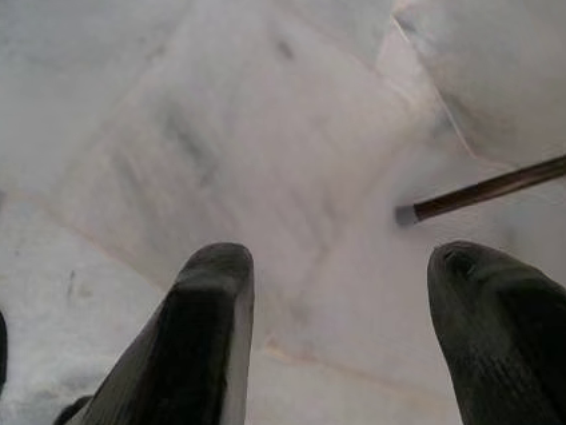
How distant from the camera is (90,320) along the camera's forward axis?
2.097ft

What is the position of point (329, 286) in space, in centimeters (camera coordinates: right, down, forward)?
(5.6, 9.1, 66.3)

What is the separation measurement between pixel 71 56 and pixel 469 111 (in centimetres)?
50.7

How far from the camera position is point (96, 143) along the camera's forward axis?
65.7 cm

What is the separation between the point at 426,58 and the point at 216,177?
1.010 ft

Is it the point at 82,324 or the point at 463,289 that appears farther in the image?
the point at 82,324

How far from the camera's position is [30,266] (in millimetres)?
640

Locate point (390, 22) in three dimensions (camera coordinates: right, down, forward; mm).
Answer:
(137, -244, 695)

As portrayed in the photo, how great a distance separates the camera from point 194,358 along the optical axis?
0.063 meters

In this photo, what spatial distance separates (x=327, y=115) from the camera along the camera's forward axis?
26.82 inches

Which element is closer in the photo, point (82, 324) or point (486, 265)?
point (486, 265)

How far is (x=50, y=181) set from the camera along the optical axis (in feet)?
2.132

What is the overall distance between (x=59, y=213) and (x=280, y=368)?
0.330 metres

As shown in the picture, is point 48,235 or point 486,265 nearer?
point 486,265

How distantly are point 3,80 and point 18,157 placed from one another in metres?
0.098

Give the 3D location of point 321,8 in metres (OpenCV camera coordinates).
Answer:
(0.048, -0.260, 0.691)

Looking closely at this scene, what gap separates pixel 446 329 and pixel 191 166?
1.944 ft

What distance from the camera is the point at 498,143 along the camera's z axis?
27.30 inches

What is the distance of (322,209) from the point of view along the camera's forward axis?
0.671 m

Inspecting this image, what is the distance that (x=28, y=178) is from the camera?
648mm

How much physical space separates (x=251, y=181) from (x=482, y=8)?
1.225 feet
